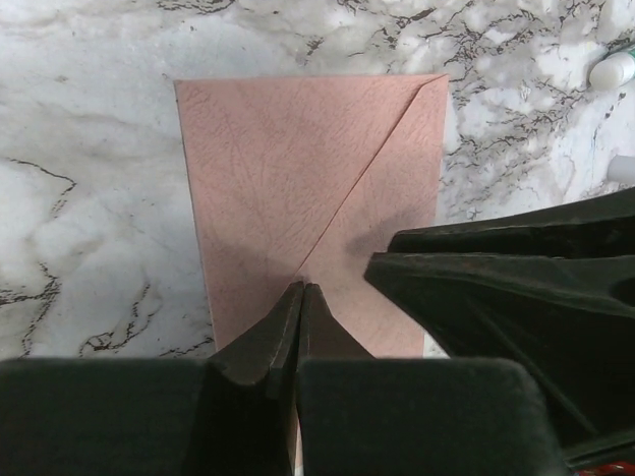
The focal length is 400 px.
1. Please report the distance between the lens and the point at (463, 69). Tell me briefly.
About 6.8 inches from the camera.
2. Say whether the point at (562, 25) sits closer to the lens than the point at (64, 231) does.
No
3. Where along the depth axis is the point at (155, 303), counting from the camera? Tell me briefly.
Estimated at 4.9 inches.
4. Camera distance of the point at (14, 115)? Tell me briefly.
Looks like 3.7 inches.
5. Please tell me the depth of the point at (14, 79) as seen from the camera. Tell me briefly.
That's 3.6 inches.
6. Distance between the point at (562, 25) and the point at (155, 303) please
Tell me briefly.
Just about 9.4 inches.
